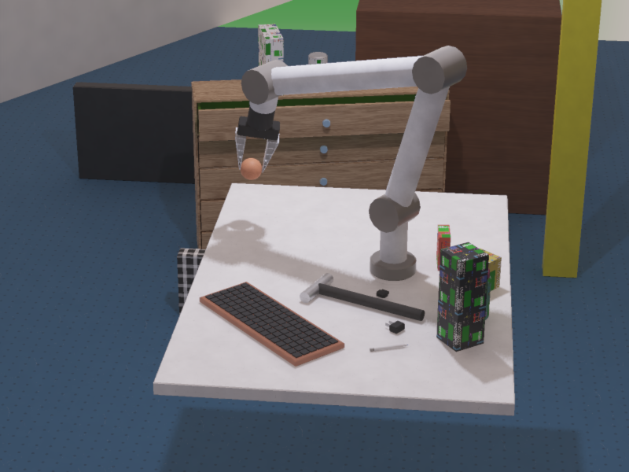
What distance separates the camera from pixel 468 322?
10.024ft

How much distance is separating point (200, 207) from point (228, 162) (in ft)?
0.644

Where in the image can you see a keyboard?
(272, 323)

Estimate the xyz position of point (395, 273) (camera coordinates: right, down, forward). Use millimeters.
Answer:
(185, 86, 3351)

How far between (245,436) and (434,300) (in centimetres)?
111.8

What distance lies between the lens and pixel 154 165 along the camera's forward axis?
19.132ft

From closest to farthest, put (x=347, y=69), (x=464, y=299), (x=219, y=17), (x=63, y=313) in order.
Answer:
(x=464, y=299), (x=347, y=69), (x=63, y=313), (x=219, y=17)

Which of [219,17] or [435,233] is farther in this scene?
[219,17]

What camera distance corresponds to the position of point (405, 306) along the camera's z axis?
3198 mm

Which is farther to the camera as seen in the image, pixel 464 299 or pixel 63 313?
pixel 63 313

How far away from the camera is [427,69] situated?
3.095 meters

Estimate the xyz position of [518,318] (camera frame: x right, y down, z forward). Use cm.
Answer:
(67.7, 27.5, 484.1)

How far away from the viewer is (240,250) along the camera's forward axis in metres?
3.506

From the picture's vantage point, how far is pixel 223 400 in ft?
14.346

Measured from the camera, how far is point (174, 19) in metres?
7.477

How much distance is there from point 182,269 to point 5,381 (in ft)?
2.251

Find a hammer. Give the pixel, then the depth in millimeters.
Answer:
(358,298), 3243 millimeters

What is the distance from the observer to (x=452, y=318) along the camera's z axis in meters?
3.051

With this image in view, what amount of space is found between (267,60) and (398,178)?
5.811 ft
